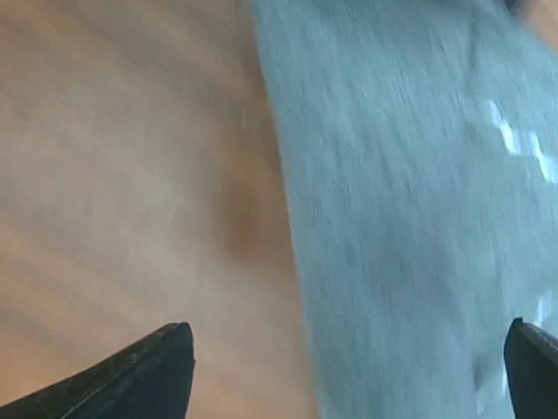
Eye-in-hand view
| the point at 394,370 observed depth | 18.0cm |
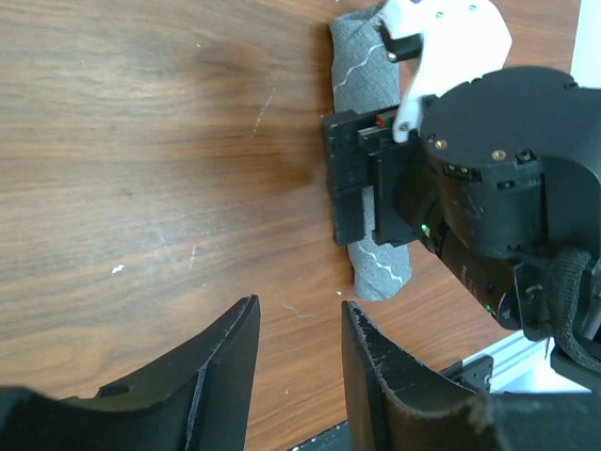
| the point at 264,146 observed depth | 34.5cm |
